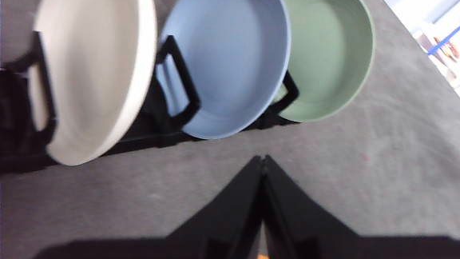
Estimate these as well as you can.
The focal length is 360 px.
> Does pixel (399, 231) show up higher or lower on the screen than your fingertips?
Pixel (399, 231) is lower in the image.
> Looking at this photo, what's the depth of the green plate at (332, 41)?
50.9 centimetres or so.
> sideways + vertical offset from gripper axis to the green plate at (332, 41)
The gripper should go 9.9 centimetres to the right and 3.9 centimetres down.
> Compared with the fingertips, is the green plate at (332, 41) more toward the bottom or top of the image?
The green plate at (332, 41) is nearer the top of the image than the fingertips.
